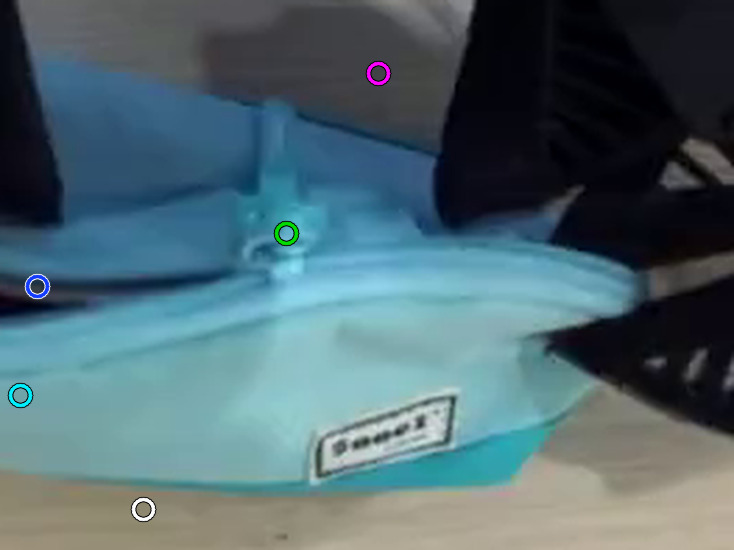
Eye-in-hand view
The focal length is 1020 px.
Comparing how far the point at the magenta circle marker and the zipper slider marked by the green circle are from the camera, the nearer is the zipper slider marked by the green circle.
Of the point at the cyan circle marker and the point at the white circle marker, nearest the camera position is the point at the cyan circle marker.
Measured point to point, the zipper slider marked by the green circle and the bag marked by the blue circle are 5.2 centimetres apart.
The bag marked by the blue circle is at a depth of 20.1 centimetres.
